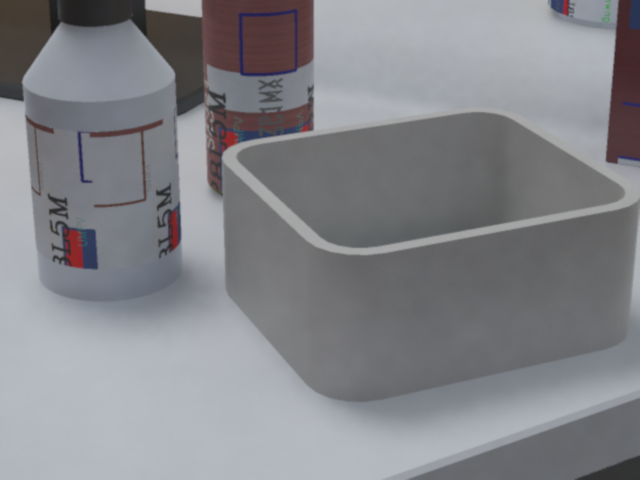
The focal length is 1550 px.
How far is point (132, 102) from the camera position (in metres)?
0.625

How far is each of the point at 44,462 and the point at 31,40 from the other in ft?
1.571

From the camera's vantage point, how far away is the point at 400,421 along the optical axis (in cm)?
56.6

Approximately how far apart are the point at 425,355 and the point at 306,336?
4.5 cm

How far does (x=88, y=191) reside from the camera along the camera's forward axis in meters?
0.635

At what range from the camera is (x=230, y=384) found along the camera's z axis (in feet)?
1.938

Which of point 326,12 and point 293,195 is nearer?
point 293,195

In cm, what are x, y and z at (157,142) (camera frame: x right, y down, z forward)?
(-6.7, -4.0, 64.0)

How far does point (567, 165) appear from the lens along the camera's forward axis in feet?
2.129

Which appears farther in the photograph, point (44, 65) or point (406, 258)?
point (44, 65)

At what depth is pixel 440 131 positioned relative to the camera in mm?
691

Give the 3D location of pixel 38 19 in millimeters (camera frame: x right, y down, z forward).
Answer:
(-183, -143, 1010)

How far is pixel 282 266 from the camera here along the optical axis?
593 mm

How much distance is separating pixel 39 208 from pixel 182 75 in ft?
0.874

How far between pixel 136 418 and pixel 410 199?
0.189m

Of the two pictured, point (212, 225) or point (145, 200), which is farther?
point (212, 225)

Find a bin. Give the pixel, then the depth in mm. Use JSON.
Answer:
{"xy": [435, 283], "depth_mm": 570}

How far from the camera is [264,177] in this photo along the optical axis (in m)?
0.664
